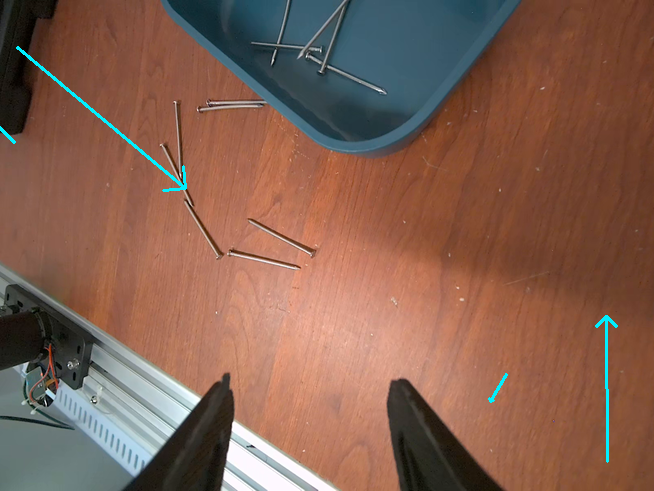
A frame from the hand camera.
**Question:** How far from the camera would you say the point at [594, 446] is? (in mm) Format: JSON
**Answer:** {"estimate_mm": 183}

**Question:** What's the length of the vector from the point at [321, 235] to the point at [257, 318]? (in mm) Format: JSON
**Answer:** {"estimate_mm": 96}

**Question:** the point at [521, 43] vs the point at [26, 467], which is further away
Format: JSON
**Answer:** {"estimate": "point at [26, 467]"}

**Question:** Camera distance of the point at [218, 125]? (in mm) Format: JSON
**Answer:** {"estimate_mm": 259}

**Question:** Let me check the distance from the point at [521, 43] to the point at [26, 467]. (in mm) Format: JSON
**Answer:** {"estimate_mm": 725}

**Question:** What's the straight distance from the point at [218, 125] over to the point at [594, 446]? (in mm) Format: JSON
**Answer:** {"estimate_mm": 361}

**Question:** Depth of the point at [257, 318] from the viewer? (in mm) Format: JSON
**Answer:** {"estimate_mm": 256}

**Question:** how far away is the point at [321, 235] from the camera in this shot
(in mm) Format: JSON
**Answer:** {"estimate_mm": 232}

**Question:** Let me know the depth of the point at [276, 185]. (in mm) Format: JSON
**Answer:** {"estimate_mm": 243}

